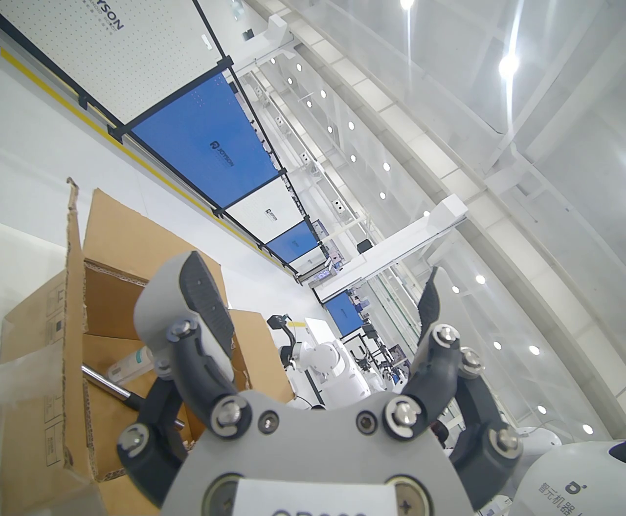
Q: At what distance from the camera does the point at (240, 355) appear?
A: Roughly 0.49m
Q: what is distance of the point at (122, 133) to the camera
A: Roughly 1.84m
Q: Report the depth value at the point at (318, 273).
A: Roughly 6.33m
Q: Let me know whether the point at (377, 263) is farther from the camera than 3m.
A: Yes
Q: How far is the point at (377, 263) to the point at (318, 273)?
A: Roughly 1.58m
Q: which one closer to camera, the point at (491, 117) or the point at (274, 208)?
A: The point at (274, 208)
